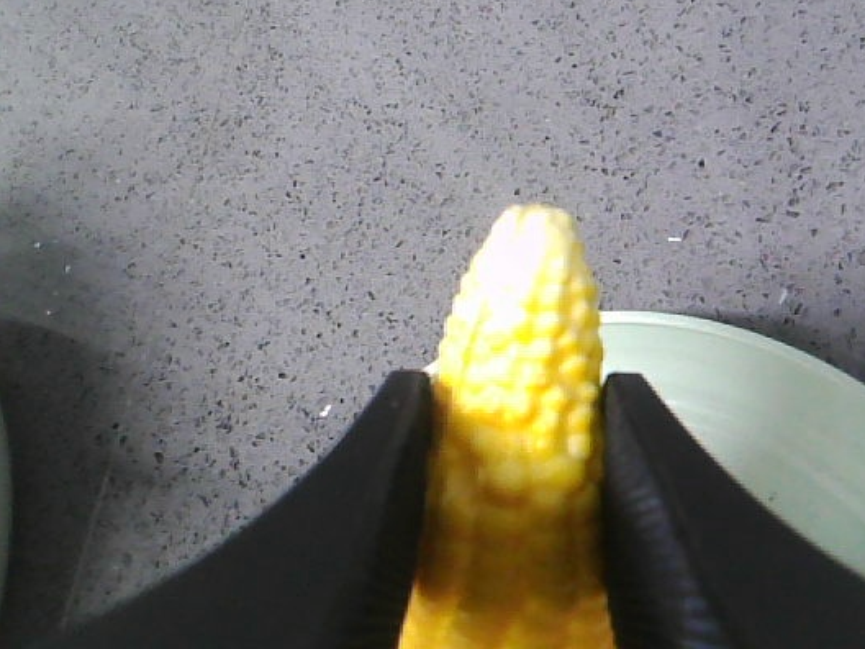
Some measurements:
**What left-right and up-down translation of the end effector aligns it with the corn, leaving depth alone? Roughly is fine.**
1 millimetre to the left, then 7 millimetres down

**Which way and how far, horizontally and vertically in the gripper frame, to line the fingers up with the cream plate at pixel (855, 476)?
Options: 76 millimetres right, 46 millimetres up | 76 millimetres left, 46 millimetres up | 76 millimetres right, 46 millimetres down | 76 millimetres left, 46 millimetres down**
76 millimetres right, 46 millimetres down

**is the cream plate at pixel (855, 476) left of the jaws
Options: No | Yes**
No

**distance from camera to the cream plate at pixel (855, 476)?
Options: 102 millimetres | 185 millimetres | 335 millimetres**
185 millimetres

